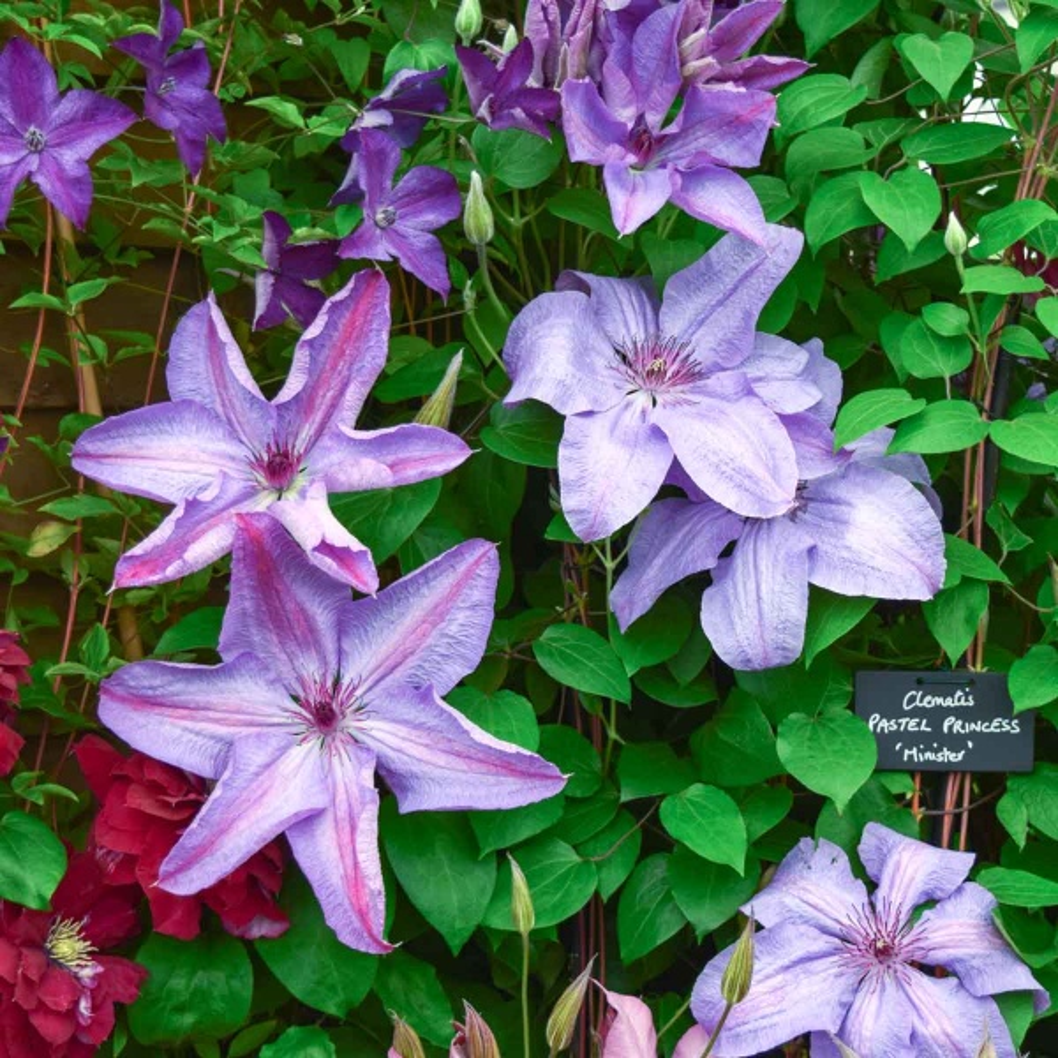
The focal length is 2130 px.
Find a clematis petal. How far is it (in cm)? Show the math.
Pixel: (447, 755)
Endpoints: (360, 720), (552, 796)
Apparent size = √((552 − 360)² + (796 − 720)²) = 206 px
Real size ≈ 8.2 cm
Distance from the camera = focal length × real size ÷ apparent size = 2130 × 8.2 ÷ 206 = 84.8 cm
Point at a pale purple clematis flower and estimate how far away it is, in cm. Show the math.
Pixel: (325, 720)
Endpoints: (163, 864), (487, 635)
Apparent size = √((487 − 163)² + (864 − 635)²) = 397 px
Real size ≈ 15.8 cm
Distance from the camera = focal length × real size ÷ apparent size = 2130 × 15.8 ÷ 397 = 84.8 cm
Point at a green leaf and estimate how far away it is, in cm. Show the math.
Pixel: (316, 956)
Endpoints: (283, 884), (348, 1013)
Apparent size = √((348 − 283)² + (1013 − 884)²) = 144 px
Real size ≈ 5.9 cm
Distance from the camera = focal length × real size ÷ apparent size = 2130 × 5.9 ÷ 144 = 87.3 cm
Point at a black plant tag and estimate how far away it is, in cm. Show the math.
Pixel: (944, 722)
Endpoints: (856, 704), (1032, 739)
Apparent size = √((1032 − 856)² + (739 − 704)²) = 179 px
Real size ≈ 7.7 cm
Distance from the camera = focal length × real size ÷ apparent size = 2130 × 7.7 ÷ 179 = 91.6 cm
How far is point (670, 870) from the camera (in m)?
0.89
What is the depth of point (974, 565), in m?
0.89
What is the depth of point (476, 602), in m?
0.86
